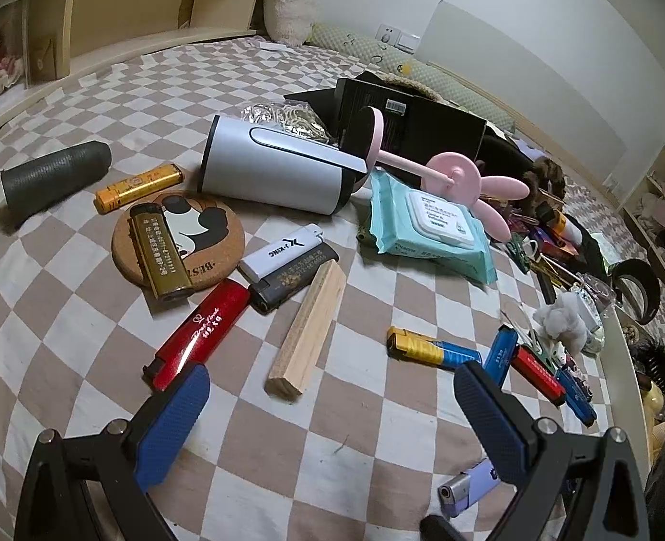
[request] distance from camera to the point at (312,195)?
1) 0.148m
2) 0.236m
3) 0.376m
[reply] 2)
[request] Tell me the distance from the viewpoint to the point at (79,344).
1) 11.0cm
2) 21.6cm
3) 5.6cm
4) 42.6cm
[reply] 1)
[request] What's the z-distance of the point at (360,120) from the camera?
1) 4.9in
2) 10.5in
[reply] 2)
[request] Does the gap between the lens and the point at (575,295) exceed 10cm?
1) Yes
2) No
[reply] 1)
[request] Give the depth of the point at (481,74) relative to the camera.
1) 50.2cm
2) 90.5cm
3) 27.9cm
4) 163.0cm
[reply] 2)
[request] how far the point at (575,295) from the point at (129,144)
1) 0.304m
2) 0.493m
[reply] 2)
